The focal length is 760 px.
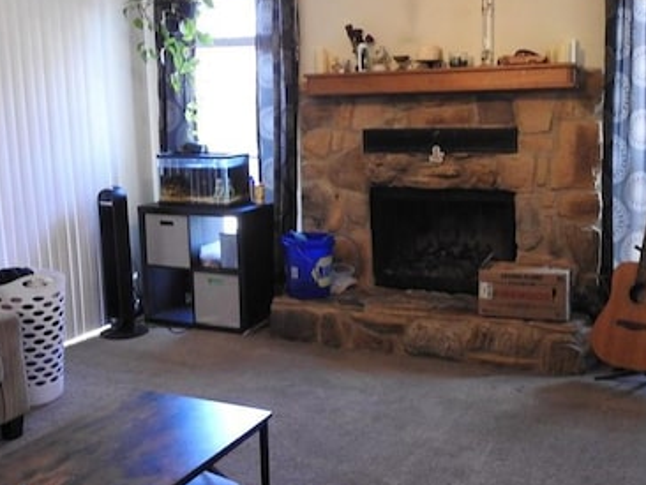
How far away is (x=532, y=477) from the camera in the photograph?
2.74 m

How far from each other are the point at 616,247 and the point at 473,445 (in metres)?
1.55

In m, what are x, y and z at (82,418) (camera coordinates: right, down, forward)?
(-0.75, 0.55, 2.38)

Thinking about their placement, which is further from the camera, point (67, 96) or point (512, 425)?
point (67, 96)

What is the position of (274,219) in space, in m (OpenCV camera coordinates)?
(-0.30, -0.14, 4.73)

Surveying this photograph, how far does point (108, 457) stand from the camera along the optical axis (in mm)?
2113

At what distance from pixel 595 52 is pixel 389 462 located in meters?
2.39

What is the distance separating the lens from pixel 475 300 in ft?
13.8

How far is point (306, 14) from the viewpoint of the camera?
456 cm

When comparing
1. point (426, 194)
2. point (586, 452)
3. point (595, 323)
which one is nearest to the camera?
point (586, 452)

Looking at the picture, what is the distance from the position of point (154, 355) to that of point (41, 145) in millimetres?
1332

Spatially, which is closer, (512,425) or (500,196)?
(512,425)

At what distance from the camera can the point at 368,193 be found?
449cm

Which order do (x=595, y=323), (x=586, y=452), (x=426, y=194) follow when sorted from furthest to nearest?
(x=426, y=194), (x=595, y=323), (x=586, y=452)

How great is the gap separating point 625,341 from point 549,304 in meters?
0.43

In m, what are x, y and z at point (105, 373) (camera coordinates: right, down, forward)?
(-1.13, 0.67, 3.95)

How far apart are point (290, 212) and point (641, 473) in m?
2.57

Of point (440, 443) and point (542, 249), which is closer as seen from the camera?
point (440, 443)

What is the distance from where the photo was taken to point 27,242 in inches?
166

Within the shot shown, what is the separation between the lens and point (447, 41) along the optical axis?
422 centimetres

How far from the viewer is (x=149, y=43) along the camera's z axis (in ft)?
16.2

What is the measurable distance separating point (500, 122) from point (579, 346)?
49.3 inches

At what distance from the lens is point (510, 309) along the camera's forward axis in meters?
3.91
